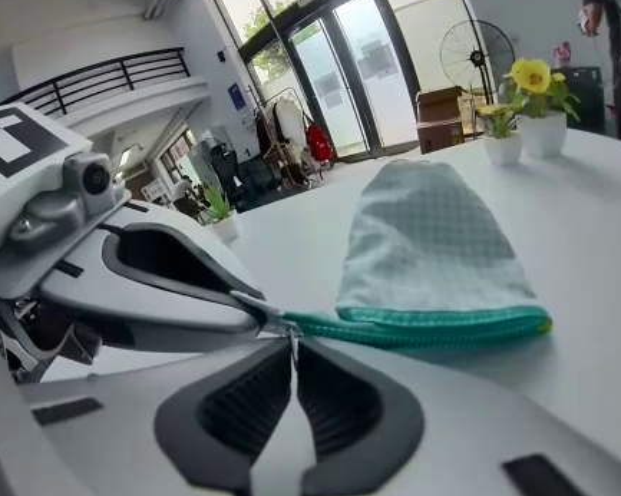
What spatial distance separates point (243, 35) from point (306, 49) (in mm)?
1302

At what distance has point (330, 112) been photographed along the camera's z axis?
3026 mm

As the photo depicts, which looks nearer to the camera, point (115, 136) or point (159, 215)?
point (159, 215)

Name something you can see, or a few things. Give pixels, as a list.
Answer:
- zipper [438,327]

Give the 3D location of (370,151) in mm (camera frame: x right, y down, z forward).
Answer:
(946, -1476, 3095)

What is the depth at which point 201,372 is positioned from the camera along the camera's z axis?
6.7 cm

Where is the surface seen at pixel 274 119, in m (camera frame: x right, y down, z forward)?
(-0.536, -1.985, 2.977)

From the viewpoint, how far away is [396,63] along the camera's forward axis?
7.080 feet

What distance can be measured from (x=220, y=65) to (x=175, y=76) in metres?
1.070

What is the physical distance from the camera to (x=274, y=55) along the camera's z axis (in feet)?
8.898

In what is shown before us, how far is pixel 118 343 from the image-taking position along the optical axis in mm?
70

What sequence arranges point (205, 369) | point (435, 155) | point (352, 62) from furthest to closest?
point (352, 62) > point (435, 155) > point (205, 369)

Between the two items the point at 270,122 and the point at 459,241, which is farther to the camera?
the point at 270,122

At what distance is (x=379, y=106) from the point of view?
2641 mm

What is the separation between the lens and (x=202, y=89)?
10.903ft

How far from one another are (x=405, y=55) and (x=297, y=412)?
3361 millimetres

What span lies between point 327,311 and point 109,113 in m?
4.415

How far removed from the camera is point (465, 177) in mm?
288
